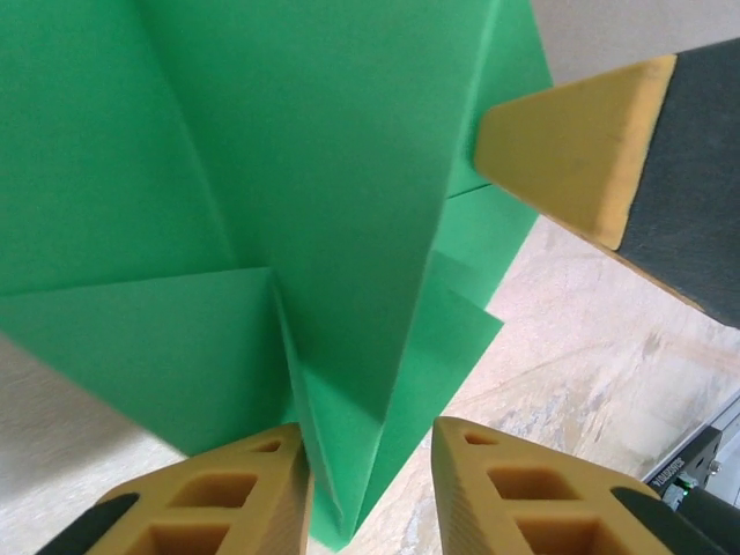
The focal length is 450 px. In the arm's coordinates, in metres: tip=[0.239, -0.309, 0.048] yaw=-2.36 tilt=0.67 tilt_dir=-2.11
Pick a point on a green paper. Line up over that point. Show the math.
Green paper: at (193, 145)
Going straight down, the gripper lands at: (296, 378)
Error right in the image ≈ -0.021 m
Error up in the image ≈ 0.059 m
Image right, in the arm's axes = (cos(yaw), sin(yaw)) = (cos(-2.36), sin(-2.36)) = (-0.710, -0.704)
Image up, in the arm's axes = (-sin(yaw), cos(yaw)) = (0.704, -0.710)
Move = error right × image right + error up × image up = -0.021 × (-0.710, -0.704) + 0.059 × (0.704, -0.710) = (0.056, -0.027) m
Target = tip + move = (0.239, -0.309) + (0.056, -0.027) = (0.295, -0.336) m
Distance to move = √(0.056² + (-0.027)²) = 0.062 m
Lined up already (within 0.02 m)? 0.062 ≥ 0.02, so no
